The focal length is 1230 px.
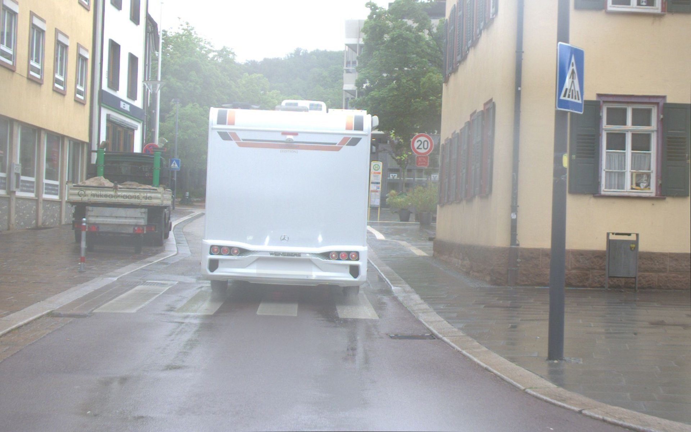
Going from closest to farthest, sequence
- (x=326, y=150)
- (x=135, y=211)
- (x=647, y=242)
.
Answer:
(x=326, y=150) → (x=647, y=242) → (x=135, y=211)

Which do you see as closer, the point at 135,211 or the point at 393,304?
the point at 393,304

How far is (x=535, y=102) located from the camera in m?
20.4

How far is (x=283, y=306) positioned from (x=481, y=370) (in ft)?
19.4

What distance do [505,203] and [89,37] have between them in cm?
2483

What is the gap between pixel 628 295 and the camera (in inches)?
782

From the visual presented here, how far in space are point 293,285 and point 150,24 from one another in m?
37.1

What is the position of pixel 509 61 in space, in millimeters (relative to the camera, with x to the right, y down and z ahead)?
(2843, -2537, 21044)

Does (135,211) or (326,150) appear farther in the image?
(135,211)

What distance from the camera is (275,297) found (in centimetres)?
1627

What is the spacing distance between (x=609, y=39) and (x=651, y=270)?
3854 millimetres

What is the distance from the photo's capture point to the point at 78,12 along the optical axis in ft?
132

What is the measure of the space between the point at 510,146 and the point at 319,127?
5.04 m

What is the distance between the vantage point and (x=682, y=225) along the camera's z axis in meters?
20.3

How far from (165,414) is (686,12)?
1449 cm

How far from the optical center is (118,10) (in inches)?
1793

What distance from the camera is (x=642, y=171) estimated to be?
67.1ft

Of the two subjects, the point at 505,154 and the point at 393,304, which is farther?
the point at 505,154

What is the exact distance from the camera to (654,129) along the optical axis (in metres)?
20.4

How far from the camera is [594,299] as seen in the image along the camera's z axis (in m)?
20.3

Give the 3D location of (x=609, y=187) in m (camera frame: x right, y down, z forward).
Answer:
(4.38, -0.39, 20.30)

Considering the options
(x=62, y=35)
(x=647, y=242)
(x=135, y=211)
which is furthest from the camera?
(x=62, y=35)

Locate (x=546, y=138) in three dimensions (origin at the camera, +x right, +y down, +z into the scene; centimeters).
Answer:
(335, -120, 2034)
